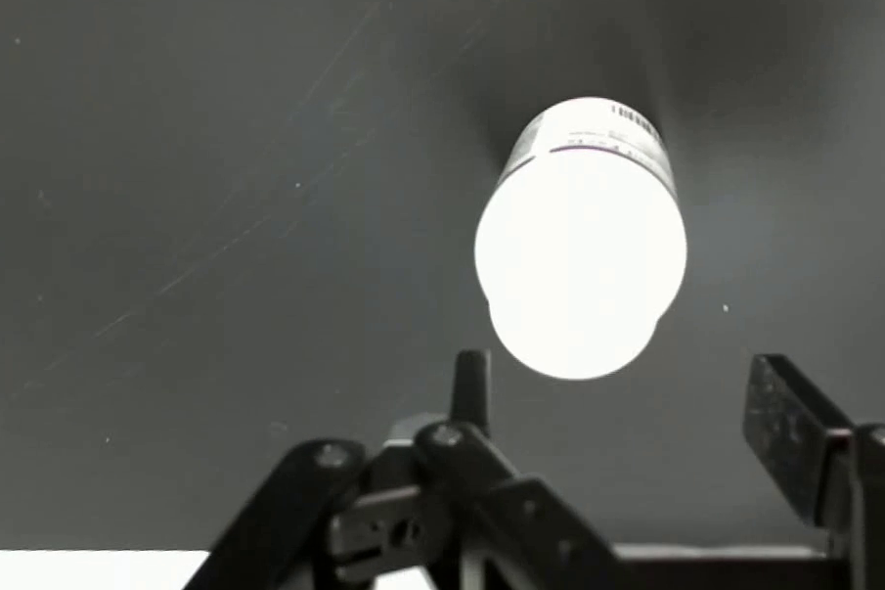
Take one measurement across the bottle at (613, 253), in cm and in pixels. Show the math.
Physical span ≈ 5.3 cm
Edges: (492, 196), (680, 285)
Apparent span = sqrt((680 - 492)^2 + (285 - 196)^2) = 208 px
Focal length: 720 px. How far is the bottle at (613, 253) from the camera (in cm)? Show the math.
Distance from the camera = focal length * physical span / apparent span = 720 * 5.3 / 208 = 18.3 cm
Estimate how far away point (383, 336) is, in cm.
29.9
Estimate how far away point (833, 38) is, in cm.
22.1
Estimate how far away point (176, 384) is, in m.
0.328
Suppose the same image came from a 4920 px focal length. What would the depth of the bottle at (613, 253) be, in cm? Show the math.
Distance from the camera = focal length * physical span / apparent span = 4920 * 5.3 / 208 = 125.4 cm
